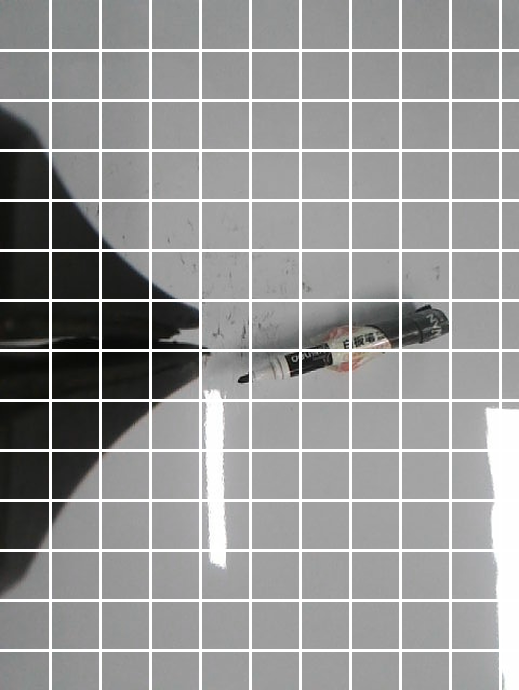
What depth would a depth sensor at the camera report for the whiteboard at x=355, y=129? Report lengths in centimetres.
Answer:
35.6 centimeters
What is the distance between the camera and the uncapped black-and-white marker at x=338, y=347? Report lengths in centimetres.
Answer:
32.3 centimeters
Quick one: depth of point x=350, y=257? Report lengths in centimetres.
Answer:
35.3 centimeters
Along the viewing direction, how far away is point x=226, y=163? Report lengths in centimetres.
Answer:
33.9 centimeters
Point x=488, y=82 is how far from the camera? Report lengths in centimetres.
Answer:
37.5 centimeters
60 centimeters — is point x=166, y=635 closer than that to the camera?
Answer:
Yes
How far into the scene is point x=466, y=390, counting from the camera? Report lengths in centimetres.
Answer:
36.5 centimeters
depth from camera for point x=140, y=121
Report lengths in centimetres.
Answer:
32.9 centimeters
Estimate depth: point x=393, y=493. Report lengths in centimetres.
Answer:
35.3 centimeters
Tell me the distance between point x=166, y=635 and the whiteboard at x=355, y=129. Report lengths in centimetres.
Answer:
34.3 centimeters
